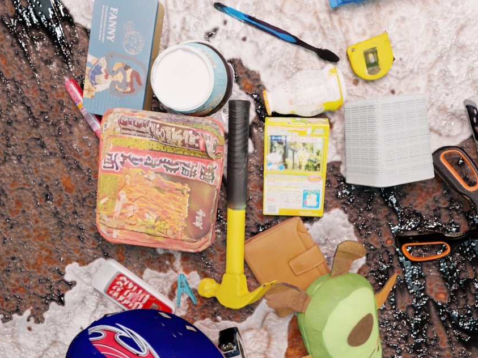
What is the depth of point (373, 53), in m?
0.689
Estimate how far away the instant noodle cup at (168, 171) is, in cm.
70.8
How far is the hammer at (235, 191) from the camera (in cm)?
74.3
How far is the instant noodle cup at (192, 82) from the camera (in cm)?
68.4
